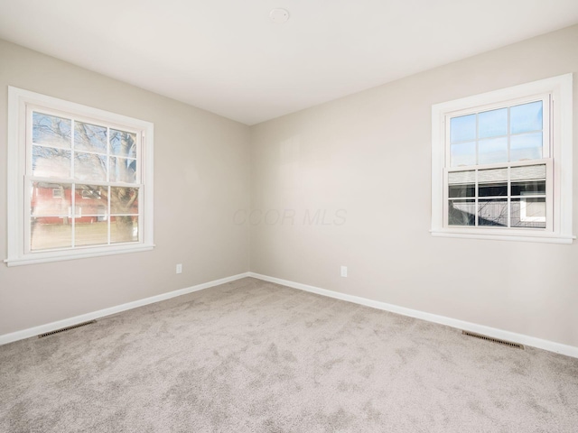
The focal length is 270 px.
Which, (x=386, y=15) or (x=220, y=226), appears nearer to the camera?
(x=386, y=15)

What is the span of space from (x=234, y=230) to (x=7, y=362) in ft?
9.29

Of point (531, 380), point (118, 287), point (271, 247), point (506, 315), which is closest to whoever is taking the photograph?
point (531, 380)

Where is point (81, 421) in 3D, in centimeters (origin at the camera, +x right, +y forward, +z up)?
(-116, 148, -115)

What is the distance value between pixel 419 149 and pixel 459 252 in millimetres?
1149

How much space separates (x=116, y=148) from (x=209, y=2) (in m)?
2.02

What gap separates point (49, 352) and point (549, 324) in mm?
4193

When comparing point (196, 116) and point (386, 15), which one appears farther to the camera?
point (196, 116)

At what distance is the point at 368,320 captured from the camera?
2.85 m

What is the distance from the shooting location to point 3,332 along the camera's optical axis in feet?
7.68

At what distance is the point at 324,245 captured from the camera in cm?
370

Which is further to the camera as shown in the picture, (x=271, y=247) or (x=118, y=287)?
(x=271, y=247)

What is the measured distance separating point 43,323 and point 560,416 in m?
4.05

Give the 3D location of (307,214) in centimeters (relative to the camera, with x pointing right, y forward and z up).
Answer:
(27, 389, 3)

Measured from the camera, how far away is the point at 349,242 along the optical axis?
3.45 meters

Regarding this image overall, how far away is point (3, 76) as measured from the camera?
7.65ft

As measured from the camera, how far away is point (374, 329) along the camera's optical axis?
2.63 metres

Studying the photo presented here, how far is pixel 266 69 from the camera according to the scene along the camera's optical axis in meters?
2.80

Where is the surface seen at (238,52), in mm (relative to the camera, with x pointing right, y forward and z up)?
(-475, 2521, 1554)

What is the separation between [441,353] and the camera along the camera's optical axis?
2.21 meters

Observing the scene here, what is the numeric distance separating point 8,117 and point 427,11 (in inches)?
142

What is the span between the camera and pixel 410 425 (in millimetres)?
1476

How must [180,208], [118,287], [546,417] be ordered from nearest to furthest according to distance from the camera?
[546,417] < [118,287] < [180,208]
